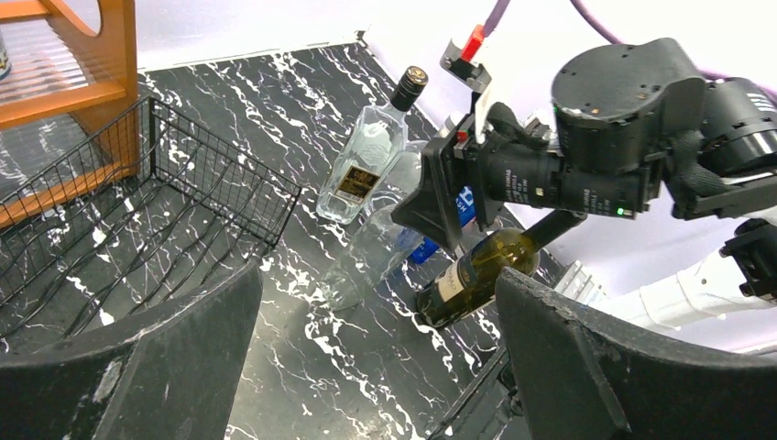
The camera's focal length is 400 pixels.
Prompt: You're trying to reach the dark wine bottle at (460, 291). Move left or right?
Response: right

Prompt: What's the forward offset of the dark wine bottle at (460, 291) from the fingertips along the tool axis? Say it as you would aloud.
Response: nineteen centimetres

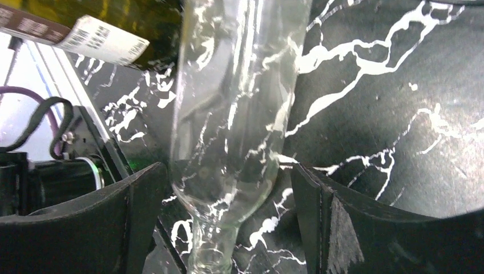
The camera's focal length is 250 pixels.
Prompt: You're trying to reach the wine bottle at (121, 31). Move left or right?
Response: left

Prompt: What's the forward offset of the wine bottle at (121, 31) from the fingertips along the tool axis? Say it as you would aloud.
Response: eight centimetres

